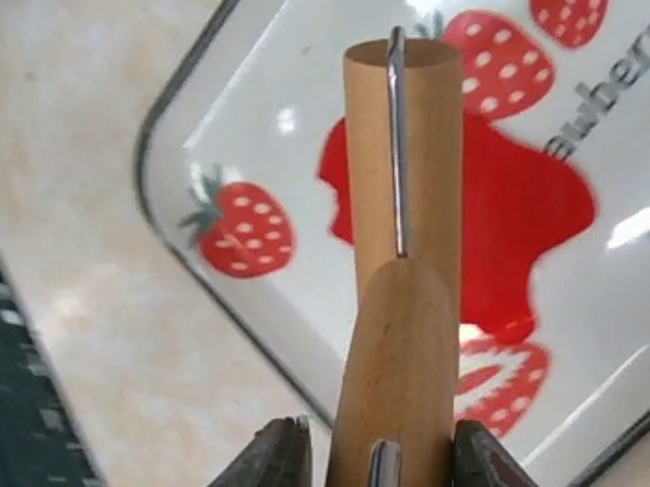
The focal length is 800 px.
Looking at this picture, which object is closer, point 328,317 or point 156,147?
point 328,317

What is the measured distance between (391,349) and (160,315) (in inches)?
11.72

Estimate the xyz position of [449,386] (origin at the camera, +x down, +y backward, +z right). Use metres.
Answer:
(0.027, -0.146, 0.023)

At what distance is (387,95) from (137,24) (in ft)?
0.942

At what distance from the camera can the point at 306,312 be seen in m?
0.381

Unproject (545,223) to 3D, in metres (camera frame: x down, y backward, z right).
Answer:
(-0.008, -0.326, 0.091)

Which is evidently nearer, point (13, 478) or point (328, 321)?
point (328, 321)

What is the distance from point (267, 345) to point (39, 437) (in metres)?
0.166

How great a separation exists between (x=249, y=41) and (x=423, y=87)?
0.232m

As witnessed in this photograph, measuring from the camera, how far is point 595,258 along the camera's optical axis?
0.316 metres

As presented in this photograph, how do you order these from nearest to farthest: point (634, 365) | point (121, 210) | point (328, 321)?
point (634, 365)
point (328, 321)
point (121, 210)

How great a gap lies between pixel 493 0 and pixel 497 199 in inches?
3.23

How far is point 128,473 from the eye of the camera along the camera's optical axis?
43.7 centimetres

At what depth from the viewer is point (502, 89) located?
1.105ft

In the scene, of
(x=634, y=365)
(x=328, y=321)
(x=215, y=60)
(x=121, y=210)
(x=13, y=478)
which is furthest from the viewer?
(x=13, y=478)

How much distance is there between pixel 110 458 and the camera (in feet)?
1.457

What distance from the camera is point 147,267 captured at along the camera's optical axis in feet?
1.415

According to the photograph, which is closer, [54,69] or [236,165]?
[236,165]

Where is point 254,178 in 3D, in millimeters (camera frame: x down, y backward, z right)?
(-30, -396, -33)

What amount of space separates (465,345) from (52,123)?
0.265 m

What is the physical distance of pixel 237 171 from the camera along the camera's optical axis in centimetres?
39.9

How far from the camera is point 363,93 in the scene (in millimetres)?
184

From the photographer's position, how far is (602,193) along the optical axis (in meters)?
0.316
